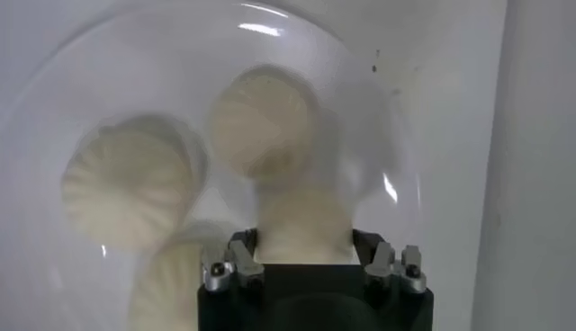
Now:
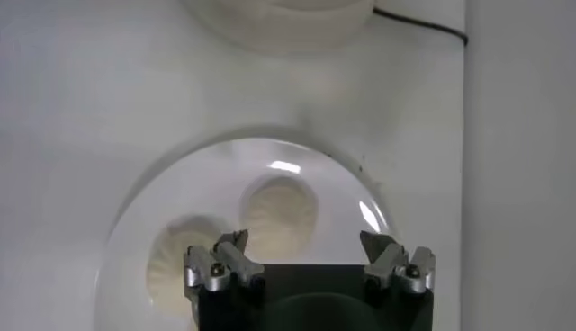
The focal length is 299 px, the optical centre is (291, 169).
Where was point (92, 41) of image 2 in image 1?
out of view
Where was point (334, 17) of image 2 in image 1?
out of view
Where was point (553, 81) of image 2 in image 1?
out of view
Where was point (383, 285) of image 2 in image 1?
on the gripper
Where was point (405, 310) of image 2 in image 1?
on the gripper
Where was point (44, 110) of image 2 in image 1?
out of view
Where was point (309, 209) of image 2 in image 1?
[305, 116]
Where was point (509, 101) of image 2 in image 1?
out of view
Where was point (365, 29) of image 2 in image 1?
out of view
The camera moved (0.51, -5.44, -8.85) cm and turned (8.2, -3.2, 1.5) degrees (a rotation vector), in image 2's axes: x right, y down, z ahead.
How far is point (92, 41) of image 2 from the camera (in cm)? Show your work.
Same point in image 1: out of view, so can't triangulate
Depth by eye ≈ 32.4 cm
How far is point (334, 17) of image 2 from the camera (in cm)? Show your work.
Same point in image 1: out of view, so can't triangulate
Depth by eye ≈ 38.9 cm
